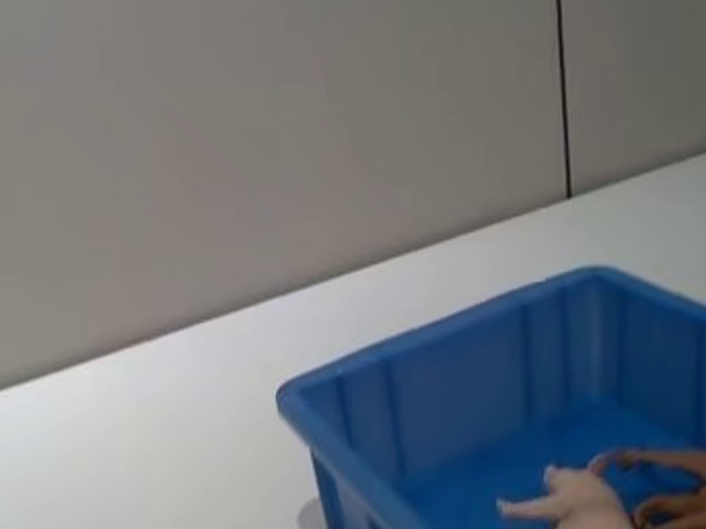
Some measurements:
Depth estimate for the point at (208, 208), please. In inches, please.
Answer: 22.2
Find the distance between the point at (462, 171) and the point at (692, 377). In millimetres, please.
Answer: 324
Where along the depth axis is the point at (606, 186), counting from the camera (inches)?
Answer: 27.9
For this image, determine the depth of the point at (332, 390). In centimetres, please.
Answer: 33.5
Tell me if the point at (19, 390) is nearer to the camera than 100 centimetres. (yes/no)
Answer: Yes.
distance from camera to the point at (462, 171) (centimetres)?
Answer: 64.8
